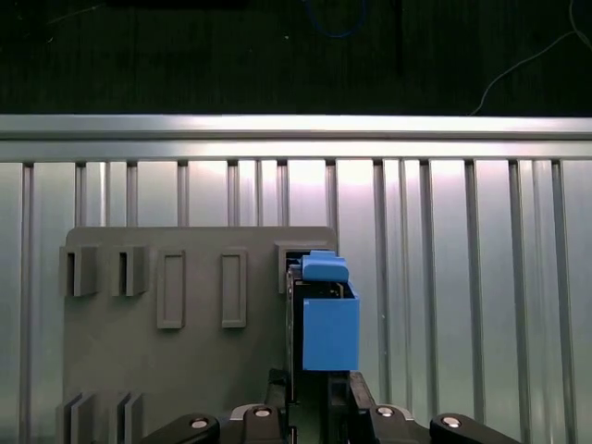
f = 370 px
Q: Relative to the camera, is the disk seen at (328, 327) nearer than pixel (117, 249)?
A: Yes
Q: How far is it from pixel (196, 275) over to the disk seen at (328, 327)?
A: 175 mm
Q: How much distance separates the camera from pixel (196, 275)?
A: 279 mm
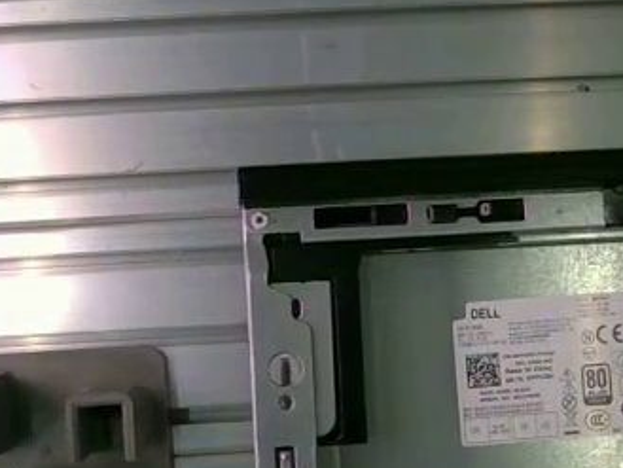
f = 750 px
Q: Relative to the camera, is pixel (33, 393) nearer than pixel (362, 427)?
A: No
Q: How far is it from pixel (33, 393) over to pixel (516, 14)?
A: 314 mm
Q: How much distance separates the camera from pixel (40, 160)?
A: 379 mm
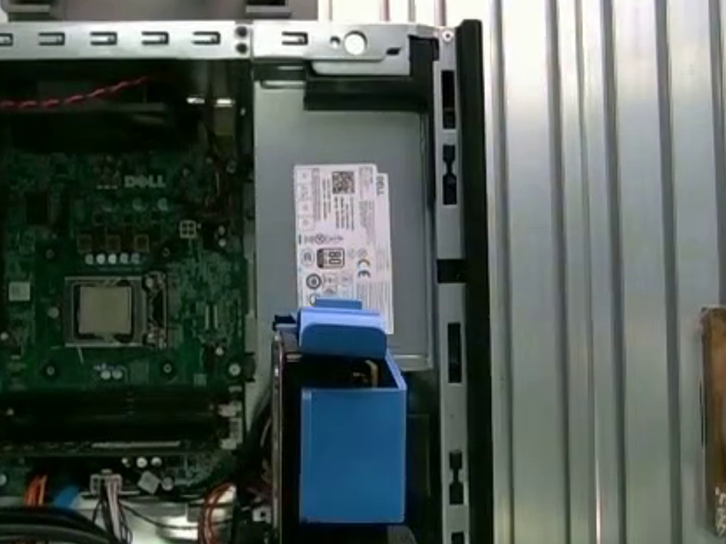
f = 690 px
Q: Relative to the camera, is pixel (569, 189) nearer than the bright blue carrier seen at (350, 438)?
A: No
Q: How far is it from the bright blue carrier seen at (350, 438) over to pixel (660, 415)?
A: 433 mm
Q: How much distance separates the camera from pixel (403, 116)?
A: 317 mm
